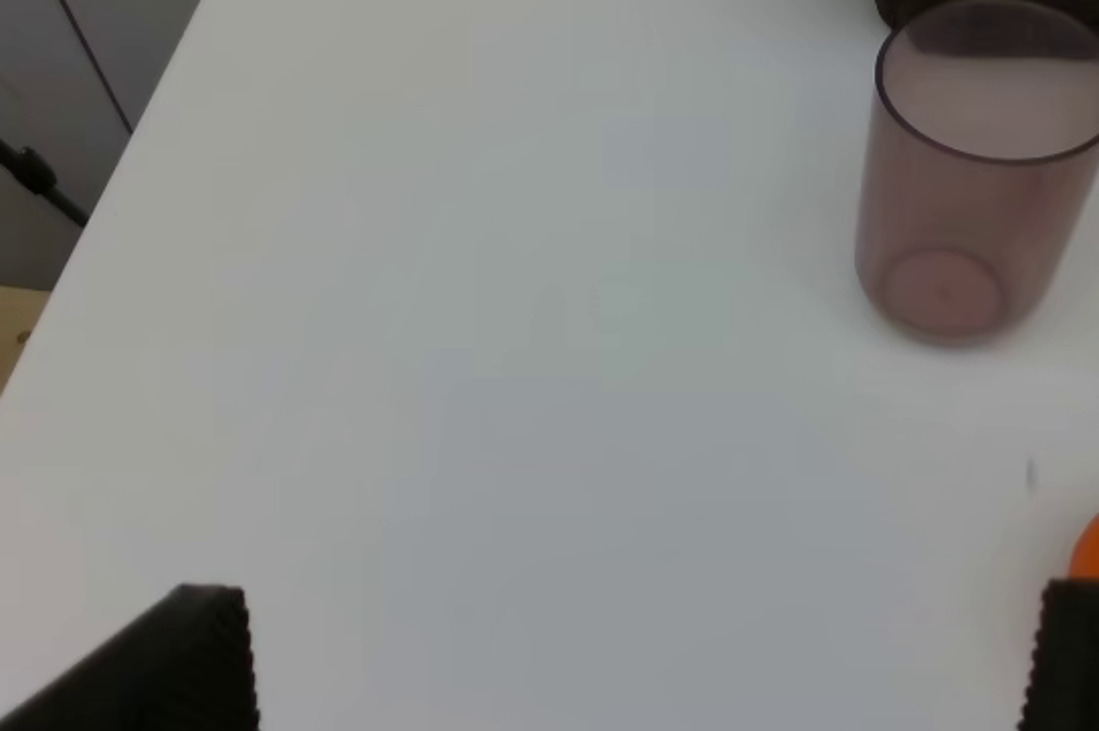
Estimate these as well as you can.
Want the cup closer to the image centre? Push it from which side, left or right?
right
If the cup were knocked straight sideways toward the farther of the photo's left and right edges, which edge would it head for, left or right?
left
